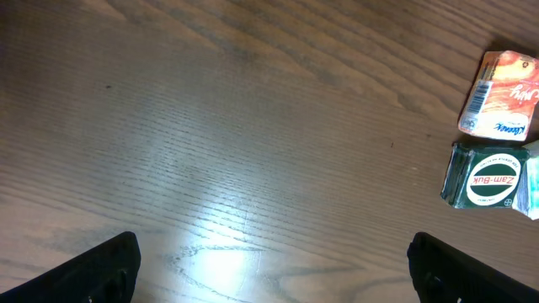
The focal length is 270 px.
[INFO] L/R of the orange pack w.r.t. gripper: right
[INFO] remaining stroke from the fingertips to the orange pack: 16.3 cm
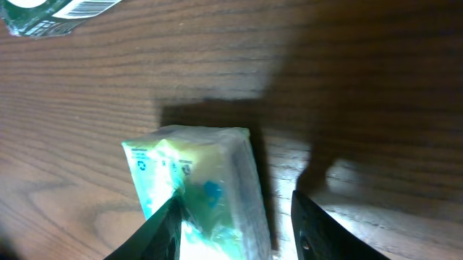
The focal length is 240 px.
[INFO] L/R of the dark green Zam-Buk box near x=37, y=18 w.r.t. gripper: left
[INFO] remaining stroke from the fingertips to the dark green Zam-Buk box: 3.0 cm
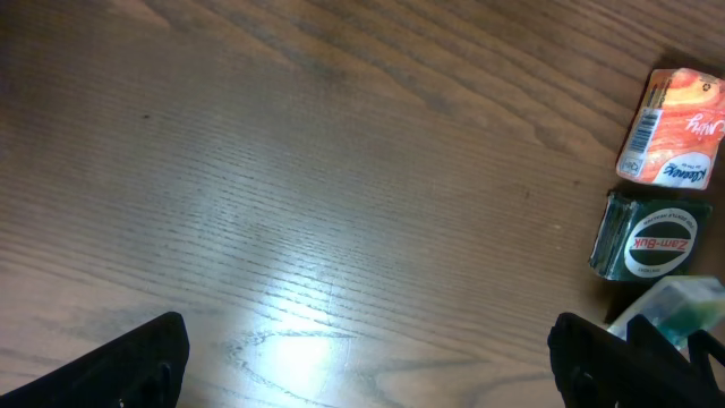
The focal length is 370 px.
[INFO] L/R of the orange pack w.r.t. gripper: right
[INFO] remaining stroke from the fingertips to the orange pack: 16.3 cm
